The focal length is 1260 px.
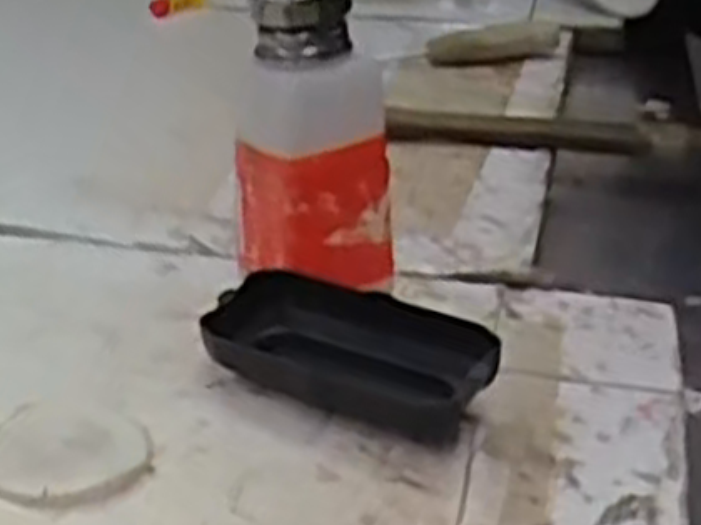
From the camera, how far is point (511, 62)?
33.36 inches

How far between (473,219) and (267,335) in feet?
0.56

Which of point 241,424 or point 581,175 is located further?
point 581,175

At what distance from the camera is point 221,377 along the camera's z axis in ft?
1.58

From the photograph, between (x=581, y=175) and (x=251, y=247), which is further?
(x=581, y=175)

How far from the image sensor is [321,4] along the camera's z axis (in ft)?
1.61

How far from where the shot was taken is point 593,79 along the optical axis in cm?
92.3

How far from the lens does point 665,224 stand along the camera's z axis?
29.18 inches

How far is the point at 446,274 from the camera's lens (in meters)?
0.57

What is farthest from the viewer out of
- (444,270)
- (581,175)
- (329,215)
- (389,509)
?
(581,175)

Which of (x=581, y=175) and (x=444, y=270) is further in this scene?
(x=581, y=175)

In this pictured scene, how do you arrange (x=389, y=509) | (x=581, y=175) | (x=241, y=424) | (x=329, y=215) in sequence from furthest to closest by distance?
(x=581, y=175) > (x=329, y=215) > (x=241, y=424) > (x=389, y=509)

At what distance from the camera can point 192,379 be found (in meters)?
0.49

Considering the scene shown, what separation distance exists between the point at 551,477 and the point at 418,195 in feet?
0.79

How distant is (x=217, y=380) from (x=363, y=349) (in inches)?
2.28

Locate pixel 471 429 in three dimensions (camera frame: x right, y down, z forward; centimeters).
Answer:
(4.4, 6.1, 46.0)

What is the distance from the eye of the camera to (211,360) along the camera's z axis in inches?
19.07

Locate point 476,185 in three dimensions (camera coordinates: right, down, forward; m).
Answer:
(0.067, -0.041, 0.673)

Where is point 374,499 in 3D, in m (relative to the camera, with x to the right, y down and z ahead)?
(0.008, 0.080, 0.422)

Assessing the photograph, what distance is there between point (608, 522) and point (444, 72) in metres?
0.46

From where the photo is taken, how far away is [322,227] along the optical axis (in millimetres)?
513

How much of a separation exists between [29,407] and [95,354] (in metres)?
0.05
